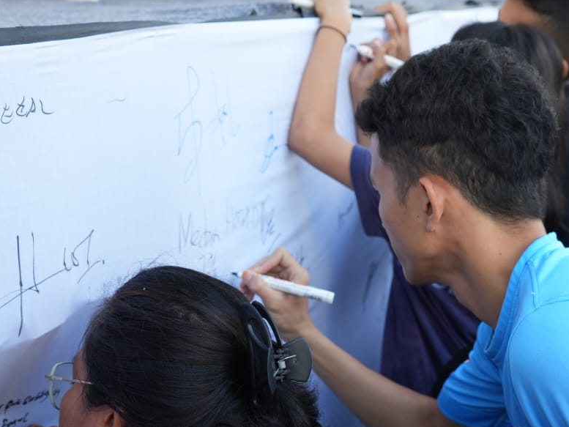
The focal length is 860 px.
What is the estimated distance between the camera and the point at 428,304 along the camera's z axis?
7.50ft

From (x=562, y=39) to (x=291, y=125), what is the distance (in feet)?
4.13

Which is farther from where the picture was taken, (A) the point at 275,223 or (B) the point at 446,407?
(A) the point at 275,223

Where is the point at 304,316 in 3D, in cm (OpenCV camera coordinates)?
(5, 23, 193)

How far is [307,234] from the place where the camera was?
245 cm

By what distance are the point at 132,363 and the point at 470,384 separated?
712 mm

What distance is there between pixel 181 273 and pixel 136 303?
0.29ft

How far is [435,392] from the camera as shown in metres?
2.06

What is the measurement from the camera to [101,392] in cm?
134

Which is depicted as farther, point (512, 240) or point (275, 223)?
point (275, 223)

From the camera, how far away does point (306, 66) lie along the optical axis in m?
2.33

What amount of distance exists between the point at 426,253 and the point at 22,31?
0.76 m

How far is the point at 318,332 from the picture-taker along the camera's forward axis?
194 cm

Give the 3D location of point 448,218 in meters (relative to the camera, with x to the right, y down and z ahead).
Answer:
(0.27, 0.01, 1.39)

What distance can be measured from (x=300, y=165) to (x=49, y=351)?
100 cm

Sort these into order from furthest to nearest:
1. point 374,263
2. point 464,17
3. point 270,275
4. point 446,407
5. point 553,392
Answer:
1. point 464,17
2. point 374,263
3. point 270,275
4. point 446,407
5. point 553,392

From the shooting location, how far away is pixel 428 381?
2.29 meters

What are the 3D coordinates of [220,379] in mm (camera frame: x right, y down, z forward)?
(-94, 249, 1289)

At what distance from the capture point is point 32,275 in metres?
1.43

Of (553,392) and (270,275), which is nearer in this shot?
(553,392)

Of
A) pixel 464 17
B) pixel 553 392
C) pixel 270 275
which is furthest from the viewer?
pixel 464 17

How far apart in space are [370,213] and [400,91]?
2.50ft

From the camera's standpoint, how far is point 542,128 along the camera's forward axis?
4.61 feet
